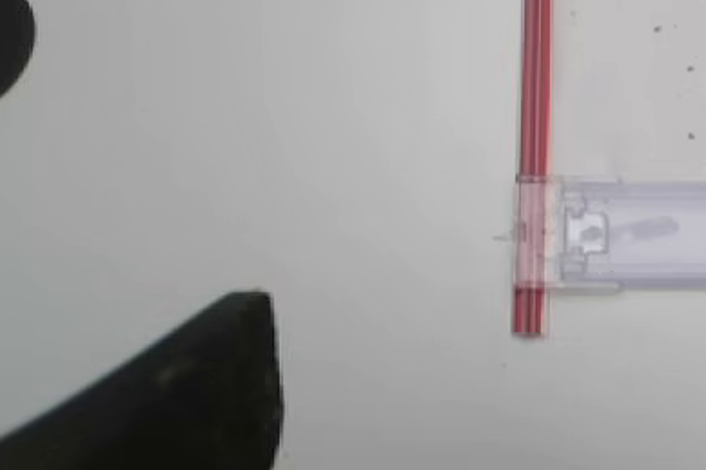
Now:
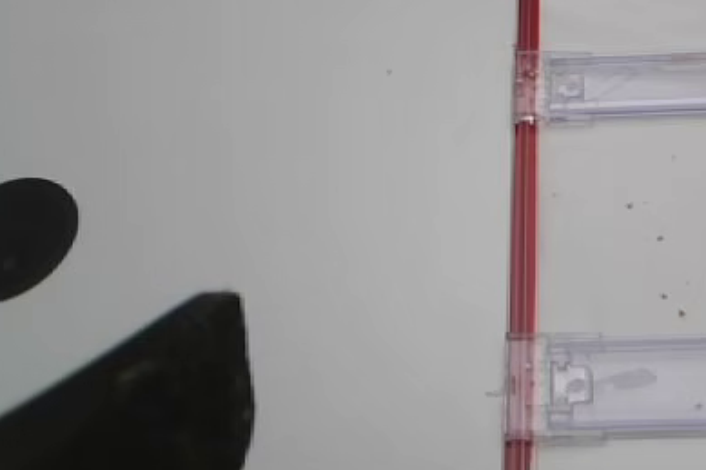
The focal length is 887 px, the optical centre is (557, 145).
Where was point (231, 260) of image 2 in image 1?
[209, 80]
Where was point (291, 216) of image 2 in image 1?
[273, 31]
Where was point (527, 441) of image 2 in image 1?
[538, 290]
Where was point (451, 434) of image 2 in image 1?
[456, 280]
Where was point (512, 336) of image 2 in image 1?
[523, 179]
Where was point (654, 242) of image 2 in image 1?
[683, 73]
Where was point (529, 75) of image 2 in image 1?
out of view
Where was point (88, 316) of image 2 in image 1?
[58, 139]
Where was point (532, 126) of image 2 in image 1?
out of view
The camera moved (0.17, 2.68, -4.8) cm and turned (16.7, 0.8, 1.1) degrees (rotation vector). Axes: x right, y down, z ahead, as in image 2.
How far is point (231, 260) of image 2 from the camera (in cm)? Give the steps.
Match in image 1: (209, 80)
Lens distortion: small
Without the rotation = (209, 80) rotated by (-16.7, -0.8, -1.1) degrees = (188, 349)
Parallax in y = 349 − 260 = 89 px
Pixels from centre = 349 − 145 = 204 px
Depth = (focal length × move down − pixels from centre × move ahead) ÷ parallax = (887 × 2.68 − 204 × (-4.8)) ÷ 89 = (2377.16 − (-979.2)) ÷ 89 = 3356.36 ÷ 89 = 37.7 cm
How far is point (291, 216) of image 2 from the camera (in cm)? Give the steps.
Match in image 1: (273, 31)
Lens distortion: small
Without the rotation = (273, 31) rotated by (-16.7, -0.8, -1.1) degrees = (258, 297)
Parallax in y = 297 − 216 = 81 px
Pixels from centre = 297 − 145 = 152 px
Depth = (focal length × move down − pixels from centre × move ahead) ÷ parallax = (887 × 2.68 − 152 × (-4.8)) ÷ 81 = (2377.16 − (-729.6)) ÷ 81 = 3106.76 ÷ 81 = 38.4 cm
